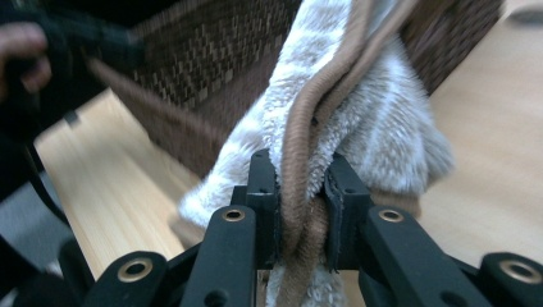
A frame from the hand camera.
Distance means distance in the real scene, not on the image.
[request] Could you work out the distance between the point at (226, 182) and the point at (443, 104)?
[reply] 253mm
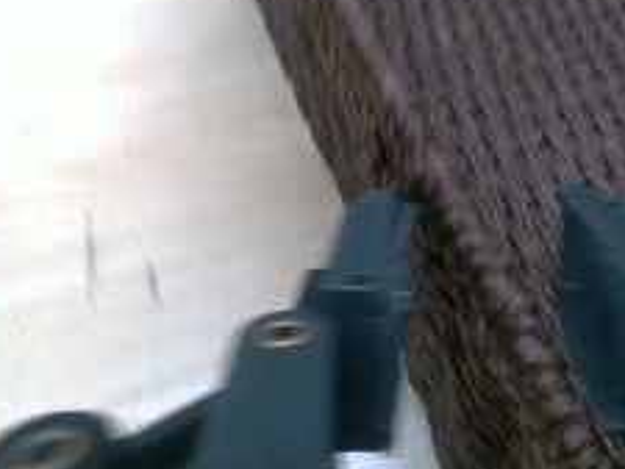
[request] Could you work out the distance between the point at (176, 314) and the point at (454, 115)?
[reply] 133mm
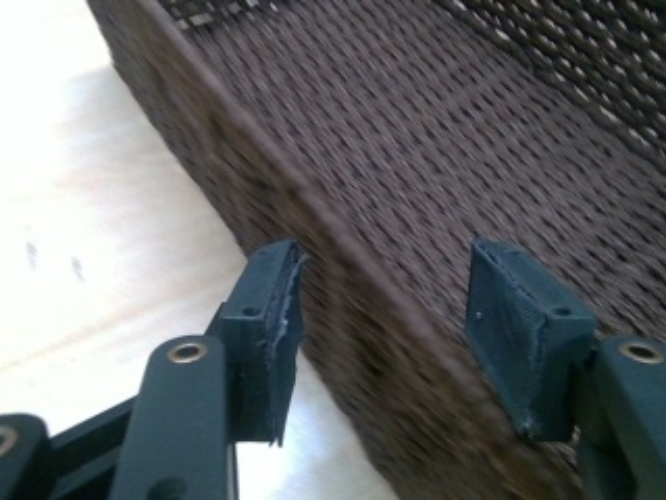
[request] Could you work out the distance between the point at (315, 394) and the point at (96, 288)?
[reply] 122mm
